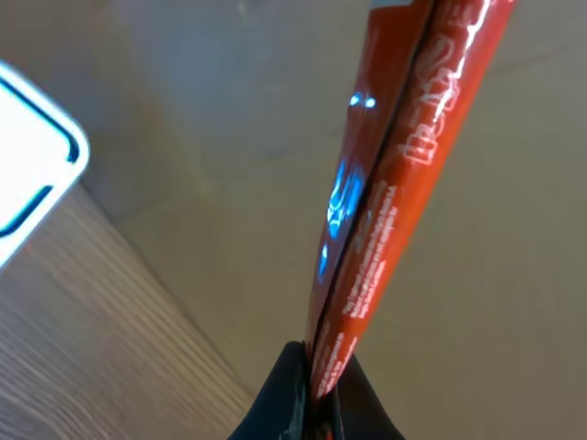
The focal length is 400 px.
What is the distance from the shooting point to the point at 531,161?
25.1cm

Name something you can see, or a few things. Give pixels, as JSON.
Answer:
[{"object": "red snack stick", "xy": [406, 159]}]

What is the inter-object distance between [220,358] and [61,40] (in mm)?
337

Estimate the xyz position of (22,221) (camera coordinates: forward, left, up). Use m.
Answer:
(0.257, 0.167, -0.001)

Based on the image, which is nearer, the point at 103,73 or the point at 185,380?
the point at 103,73

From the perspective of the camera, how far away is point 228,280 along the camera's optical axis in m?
0.406

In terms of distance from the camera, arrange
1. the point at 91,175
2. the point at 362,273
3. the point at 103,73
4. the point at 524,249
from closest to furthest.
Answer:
the point at 362,273, the point at 524,249, the point at 103,73, the point at 91,175

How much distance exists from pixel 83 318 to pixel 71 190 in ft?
0.370

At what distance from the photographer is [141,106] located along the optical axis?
0.331 m

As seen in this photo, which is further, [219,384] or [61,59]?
[219,384]

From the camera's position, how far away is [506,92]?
23.5 cm

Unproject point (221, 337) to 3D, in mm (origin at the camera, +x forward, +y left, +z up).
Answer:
(456, 80, -133)

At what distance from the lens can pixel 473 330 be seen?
339mm

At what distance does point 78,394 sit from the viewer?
32.0 centimetres

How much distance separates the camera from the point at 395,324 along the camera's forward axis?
36.5cm

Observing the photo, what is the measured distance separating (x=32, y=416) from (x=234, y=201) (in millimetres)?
212

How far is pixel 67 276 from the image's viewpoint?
0.339 m

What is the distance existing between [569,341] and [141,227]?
0.403 m
